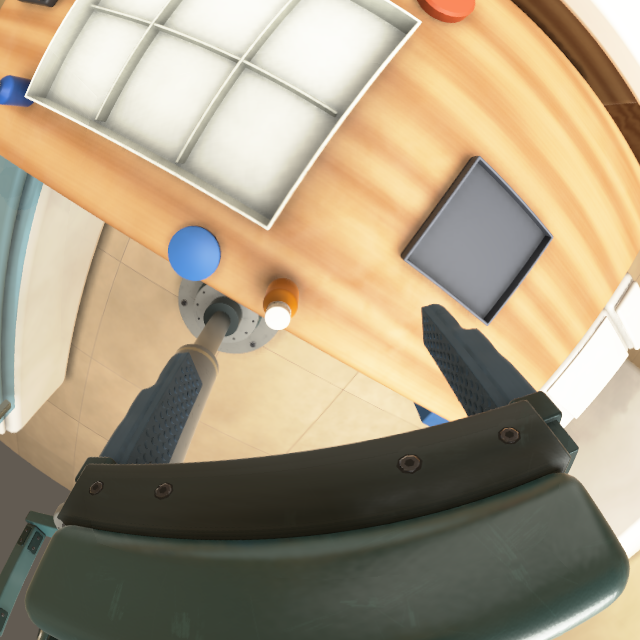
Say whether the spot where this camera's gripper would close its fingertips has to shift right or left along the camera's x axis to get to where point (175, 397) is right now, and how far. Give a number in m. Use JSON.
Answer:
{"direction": "left", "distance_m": 0.054}

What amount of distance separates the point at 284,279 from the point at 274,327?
0.06 metres

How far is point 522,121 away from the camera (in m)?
0.24

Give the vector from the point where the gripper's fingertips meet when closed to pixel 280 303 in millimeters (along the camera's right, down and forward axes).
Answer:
(-24, -26, 103)

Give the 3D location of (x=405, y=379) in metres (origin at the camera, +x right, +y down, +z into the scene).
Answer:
(0.095, 0.066, 0.352)

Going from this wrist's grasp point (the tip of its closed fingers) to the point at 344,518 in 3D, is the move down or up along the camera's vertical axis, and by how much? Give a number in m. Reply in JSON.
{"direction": "down", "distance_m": 0.019}

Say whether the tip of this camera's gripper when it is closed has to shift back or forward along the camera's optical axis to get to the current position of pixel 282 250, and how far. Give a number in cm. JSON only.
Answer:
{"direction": "forward", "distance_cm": 13.8}

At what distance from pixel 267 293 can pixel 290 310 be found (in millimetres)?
28

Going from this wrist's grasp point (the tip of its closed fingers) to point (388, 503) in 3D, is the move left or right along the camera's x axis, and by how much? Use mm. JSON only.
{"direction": "right", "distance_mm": 18}

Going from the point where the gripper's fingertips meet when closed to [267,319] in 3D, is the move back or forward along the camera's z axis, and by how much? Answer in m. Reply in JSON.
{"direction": "forward", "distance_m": 0.100}

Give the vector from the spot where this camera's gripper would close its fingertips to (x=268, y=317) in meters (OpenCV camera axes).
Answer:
(-0.033, -0.015, 0.099)

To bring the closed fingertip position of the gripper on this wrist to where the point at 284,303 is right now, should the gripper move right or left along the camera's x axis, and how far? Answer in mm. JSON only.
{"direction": "left", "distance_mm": 21}

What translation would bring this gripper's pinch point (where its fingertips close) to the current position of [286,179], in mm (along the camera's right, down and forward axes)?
(-22, -132, 109)

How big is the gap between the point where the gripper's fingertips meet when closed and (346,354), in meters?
0.19

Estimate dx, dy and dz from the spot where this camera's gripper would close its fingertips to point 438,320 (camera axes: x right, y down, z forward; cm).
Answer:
(5.5, -1.3, -2.3)

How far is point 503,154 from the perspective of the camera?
25.4 cm

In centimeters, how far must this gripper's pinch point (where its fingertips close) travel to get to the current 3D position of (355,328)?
17.8

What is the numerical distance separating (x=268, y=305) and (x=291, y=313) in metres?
0.02

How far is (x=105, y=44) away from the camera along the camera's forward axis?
189 millimetres

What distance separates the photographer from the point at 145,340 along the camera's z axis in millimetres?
1190
